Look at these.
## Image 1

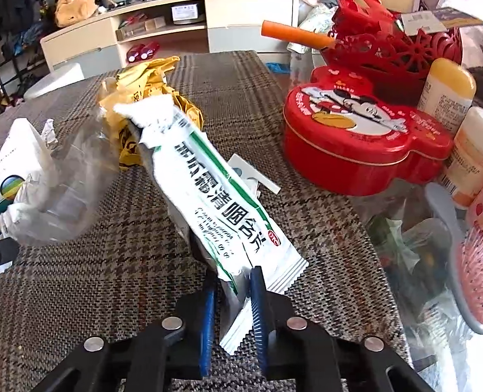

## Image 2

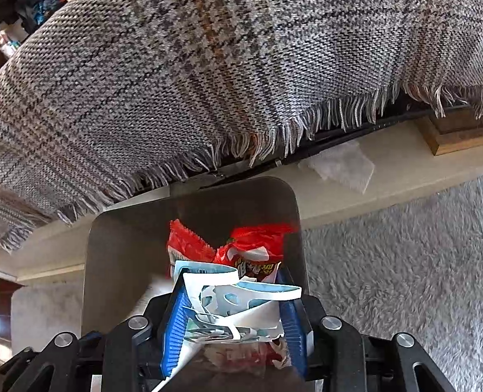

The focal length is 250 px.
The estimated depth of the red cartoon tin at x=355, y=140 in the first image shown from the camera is 0.15 metres.
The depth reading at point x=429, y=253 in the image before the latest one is 0.19 metres.
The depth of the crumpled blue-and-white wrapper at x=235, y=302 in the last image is 0.10 metres.
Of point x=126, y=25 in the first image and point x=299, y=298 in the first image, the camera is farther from point x=126, y=25 in the first image.
